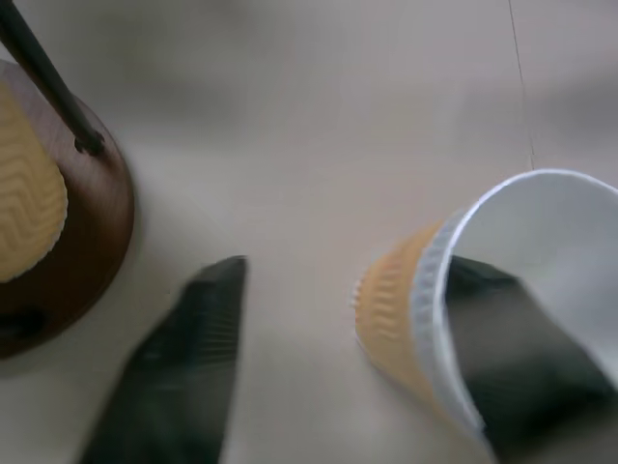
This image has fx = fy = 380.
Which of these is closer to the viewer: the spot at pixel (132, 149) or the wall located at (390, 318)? The wall located at (390, 318).
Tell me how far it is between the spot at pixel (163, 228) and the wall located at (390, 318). 3.7 inches.
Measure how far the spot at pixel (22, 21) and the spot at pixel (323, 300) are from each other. 5.2 inches.
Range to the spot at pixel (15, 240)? 4.3 inches.
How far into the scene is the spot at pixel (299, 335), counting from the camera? 6.2 inches.
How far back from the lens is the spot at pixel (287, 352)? 6.0 inches.
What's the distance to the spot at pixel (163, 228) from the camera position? 6.0 inches.
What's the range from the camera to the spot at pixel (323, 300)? 6.5 inches.
